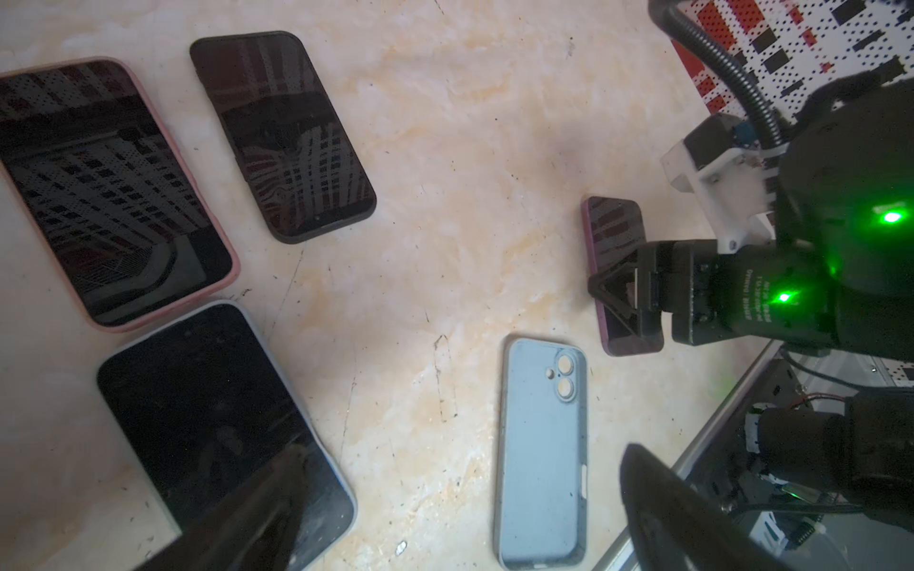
[request] If this photo were rotated a quarter turn clockwise, which part would the black phone at pixel column 207, row 413 end up in, bottom or top?
[reply] Top
[request] If paint floods the photo upward from the bottom, does the pink-cased phone at pixel column 93, row 84 stay clear of it longer than the black phone at pixel column 207, row 413?
[reply] Yes
[request] Does the black phone at pixel column 207, row 413 appear somewhere other than right of the photo's centre?
[reply] Yes
